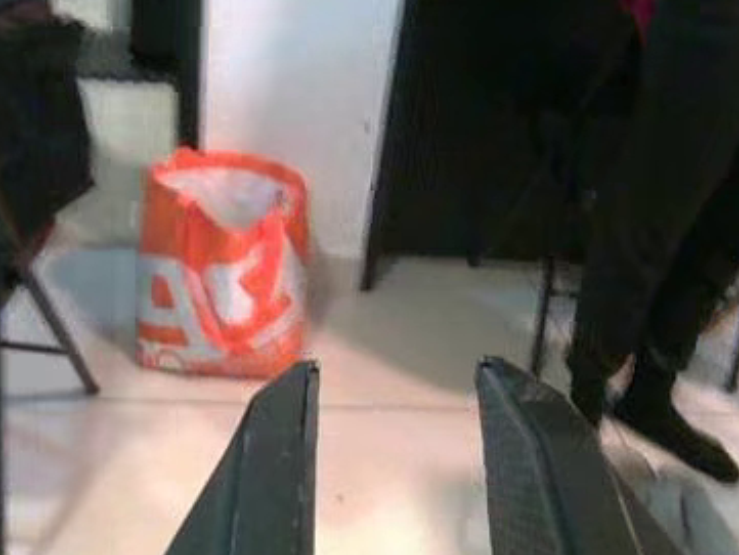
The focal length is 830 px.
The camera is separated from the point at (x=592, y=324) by 1.2 m.
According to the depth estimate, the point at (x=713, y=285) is 1.2 m from the camera.
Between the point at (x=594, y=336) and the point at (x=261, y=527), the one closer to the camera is the point at (x=261, y=527).
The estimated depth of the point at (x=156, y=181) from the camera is 1.2 m.
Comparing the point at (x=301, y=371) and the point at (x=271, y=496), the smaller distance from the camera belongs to the point at (x=271, y=496).
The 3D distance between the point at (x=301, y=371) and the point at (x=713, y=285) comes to 1.2 m.
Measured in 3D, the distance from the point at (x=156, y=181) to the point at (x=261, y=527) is 1.2 m.
